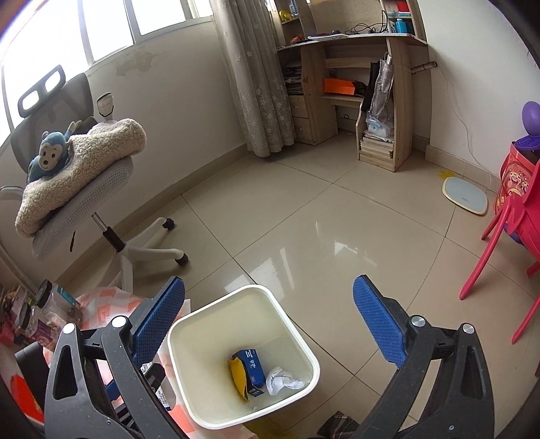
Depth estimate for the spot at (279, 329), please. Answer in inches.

17.2 inches.

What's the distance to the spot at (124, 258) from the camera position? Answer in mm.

732 millimeters.

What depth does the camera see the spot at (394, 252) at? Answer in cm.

62.9 centimeters.

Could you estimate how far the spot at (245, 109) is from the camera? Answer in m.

1.097 meters.

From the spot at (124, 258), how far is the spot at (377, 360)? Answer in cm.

99.5 centimeters.

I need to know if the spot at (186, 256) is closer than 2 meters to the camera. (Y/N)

Y.

